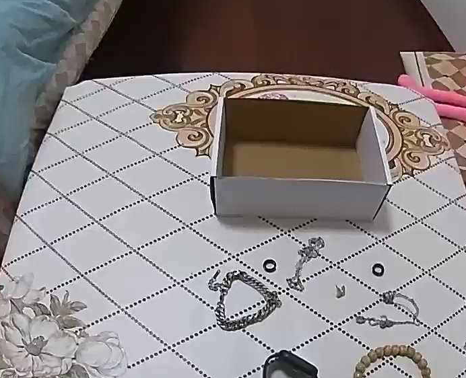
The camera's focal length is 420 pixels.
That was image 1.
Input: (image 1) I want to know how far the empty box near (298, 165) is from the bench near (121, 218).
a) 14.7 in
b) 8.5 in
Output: b)
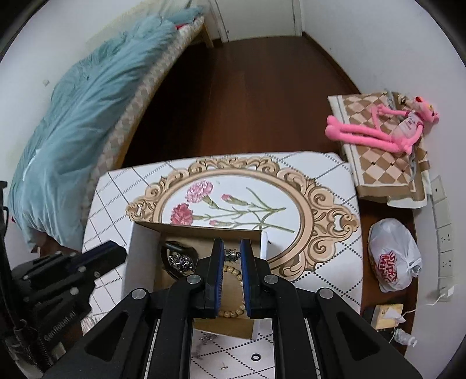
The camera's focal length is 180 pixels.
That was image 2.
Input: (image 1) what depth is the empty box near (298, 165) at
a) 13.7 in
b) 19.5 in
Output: b)
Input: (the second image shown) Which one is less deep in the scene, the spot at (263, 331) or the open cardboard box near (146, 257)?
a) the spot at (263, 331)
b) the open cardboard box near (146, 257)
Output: a)
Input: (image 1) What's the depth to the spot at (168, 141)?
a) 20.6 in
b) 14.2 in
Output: a)
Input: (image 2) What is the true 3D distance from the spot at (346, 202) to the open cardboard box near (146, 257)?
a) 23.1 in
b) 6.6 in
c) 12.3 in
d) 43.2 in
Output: c)
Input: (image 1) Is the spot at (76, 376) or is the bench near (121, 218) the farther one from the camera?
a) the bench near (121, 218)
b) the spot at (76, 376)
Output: a)
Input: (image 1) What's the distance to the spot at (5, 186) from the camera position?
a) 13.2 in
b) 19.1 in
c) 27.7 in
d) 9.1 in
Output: b)
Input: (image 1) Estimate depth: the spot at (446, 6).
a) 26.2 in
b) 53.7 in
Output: b)
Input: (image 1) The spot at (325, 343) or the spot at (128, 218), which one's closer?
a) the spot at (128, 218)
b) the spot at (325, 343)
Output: b)
